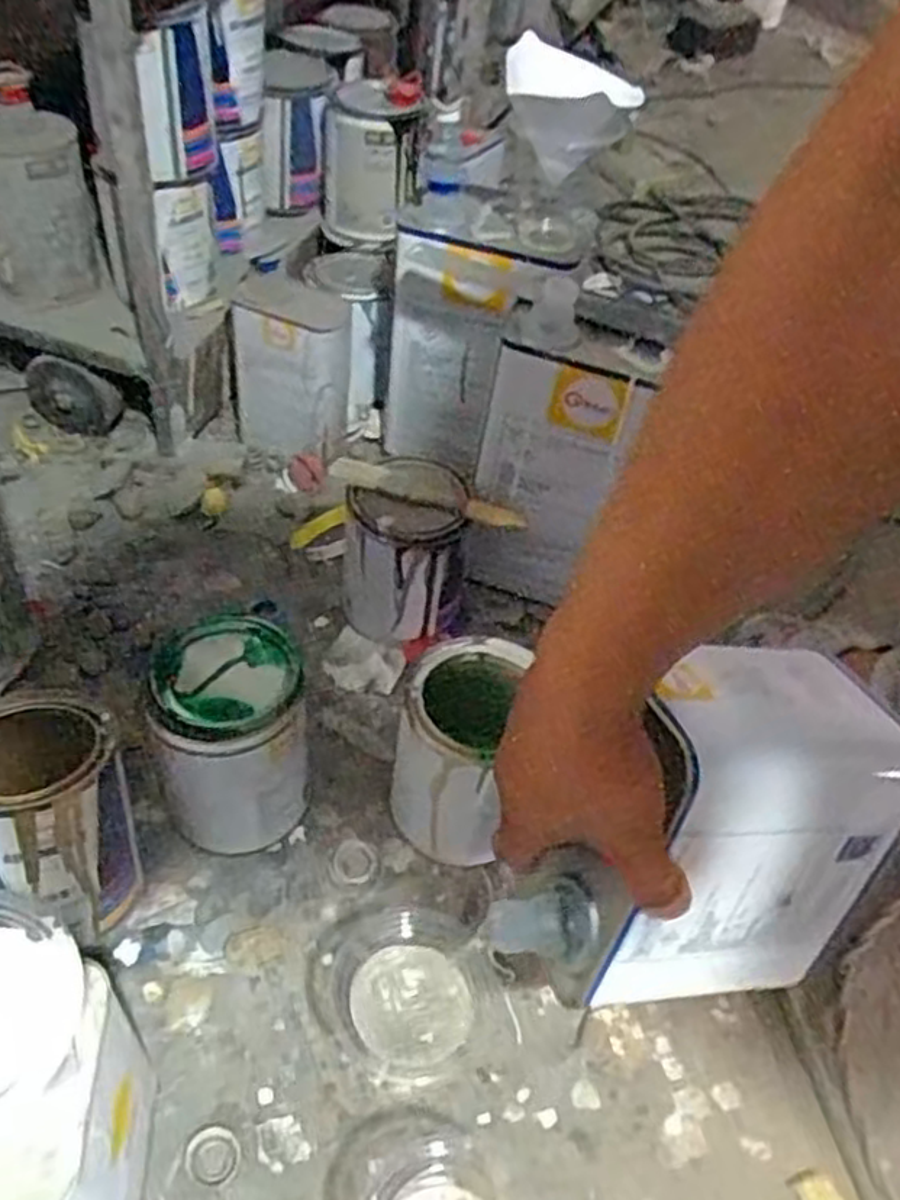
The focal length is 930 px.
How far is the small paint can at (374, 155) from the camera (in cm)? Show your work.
Opposite edges: (380, 81), (355, 249)
Real span ≈ 18.0 cm
Apparent span = √((380 - 355)² + (249 - 81)²) = 170 px
Distance from the camera = focal length · real span / apparent span = 930 · 18.0 / 170 = 98.5 cm
